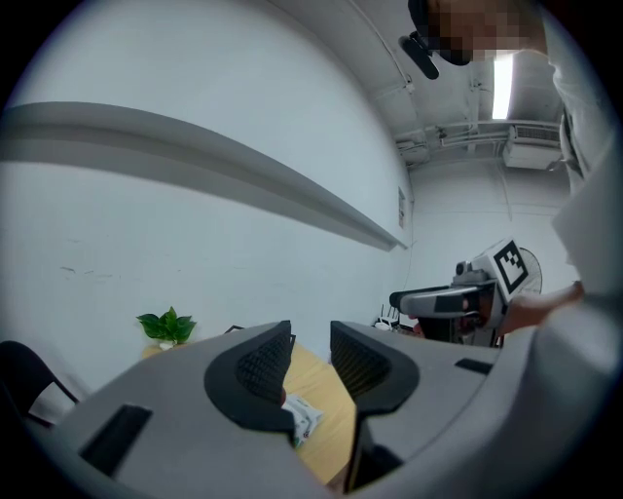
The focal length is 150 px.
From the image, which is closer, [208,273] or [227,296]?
[208,273]

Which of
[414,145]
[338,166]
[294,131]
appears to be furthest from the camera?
[414,145]

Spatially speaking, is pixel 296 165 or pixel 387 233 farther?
pixel 387 233

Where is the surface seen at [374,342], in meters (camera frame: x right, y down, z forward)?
(0.035, 0.053, 0.072)

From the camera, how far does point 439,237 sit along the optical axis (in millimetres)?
2036

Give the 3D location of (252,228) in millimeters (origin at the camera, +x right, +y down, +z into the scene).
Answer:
(-269, -96, 635)

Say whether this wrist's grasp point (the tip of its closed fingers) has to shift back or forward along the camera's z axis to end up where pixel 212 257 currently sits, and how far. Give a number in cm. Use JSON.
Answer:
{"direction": "forward", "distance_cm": 41.1}

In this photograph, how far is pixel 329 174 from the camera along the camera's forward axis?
0.74m

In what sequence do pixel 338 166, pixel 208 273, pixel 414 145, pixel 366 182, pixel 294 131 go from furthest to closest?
pixel 414 145 > pixel 366 182 > pixel 338 166 > pixel 294 131 > pixel 208 273

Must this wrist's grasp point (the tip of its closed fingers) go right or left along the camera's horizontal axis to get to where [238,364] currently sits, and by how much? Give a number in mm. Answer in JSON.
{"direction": "left", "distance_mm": 44}

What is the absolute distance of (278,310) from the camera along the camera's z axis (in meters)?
0.75

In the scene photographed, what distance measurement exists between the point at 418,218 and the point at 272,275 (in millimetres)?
2783

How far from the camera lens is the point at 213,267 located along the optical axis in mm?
525

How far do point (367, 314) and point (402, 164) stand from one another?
8.402 feet

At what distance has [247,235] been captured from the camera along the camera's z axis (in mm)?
620

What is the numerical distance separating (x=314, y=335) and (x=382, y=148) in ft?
6.58

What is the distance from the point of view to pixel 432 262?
2065mm

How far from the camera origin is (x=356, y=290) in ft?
4.42

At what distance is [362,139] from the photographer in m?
1.05

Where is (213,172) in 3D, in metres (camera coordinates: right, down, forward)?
(-0.399, -0.316, 0.491)

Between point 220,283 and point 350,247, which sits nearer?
point 220,283

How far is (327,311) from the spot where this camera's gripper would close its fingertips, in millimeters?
1034

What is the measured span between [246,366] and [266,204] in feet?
2.29

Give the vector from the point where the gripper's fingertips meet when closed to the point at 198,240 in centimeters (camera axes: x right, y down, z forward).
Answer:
(-44.2, -8.9, 36.8)

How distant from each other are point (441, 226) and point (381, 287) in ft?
5.23

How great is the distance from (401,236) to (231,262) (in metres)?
2.12

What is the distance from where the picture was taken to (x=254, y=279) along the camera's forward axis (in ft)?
2.14
